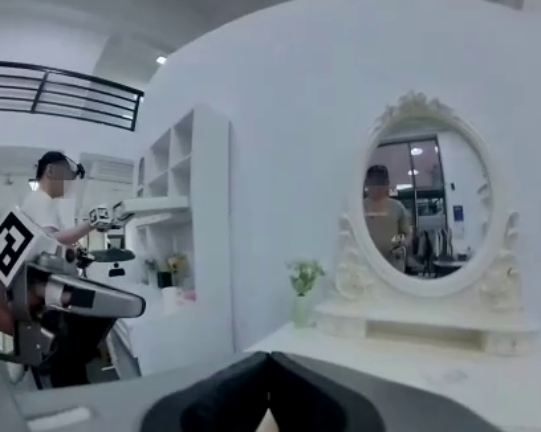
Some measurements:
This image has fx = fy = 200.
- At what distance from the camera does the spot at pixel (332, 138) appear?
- The camera is 88.9 cm from the spot at pixel (332, 138).
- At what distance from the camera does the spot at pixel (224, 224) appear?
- The camera is 124.4 cm from the spot at pixel (224, 224).
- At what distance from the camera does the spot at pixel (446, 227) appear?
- The camera is 59.2 cm from the spot at pixel (446, 227).
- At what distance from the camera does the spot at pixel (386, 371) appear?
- The camera is 37.0 cm from the spot at pixel (386, 371).
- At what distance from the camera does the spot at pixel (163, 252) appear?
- The camera is 155.0 cm from the spot at pixel (163, 252).
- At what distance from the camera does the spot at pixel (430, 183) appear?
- The camera is 64.5 cm from the spot at pixel (430, 183).
